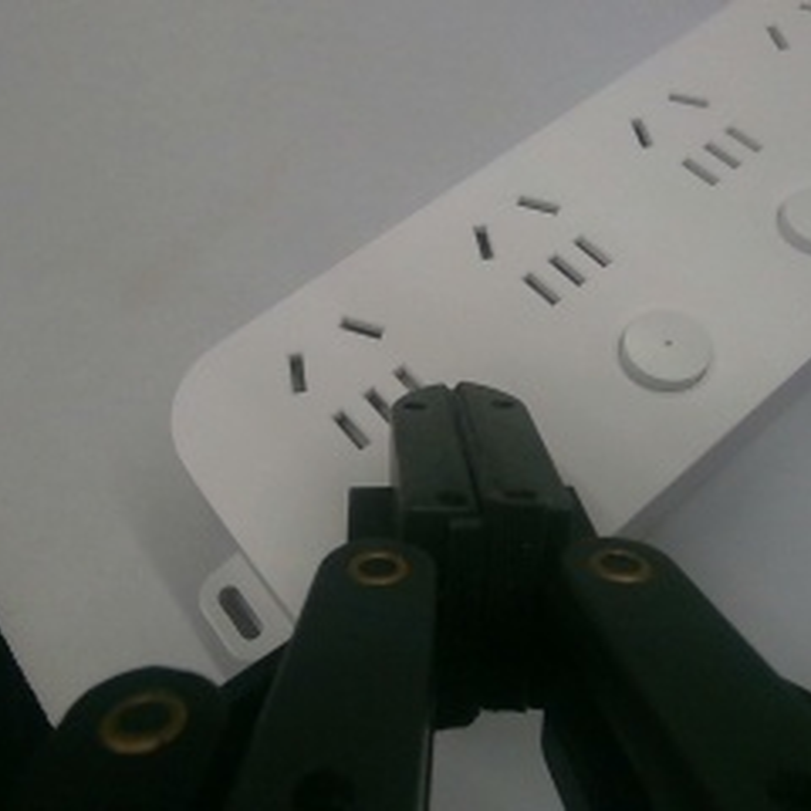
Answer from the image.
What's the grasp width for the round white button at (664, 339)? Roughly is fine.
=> 15 millimeters
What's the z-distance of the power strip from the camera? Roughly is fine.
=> 128 millimeters
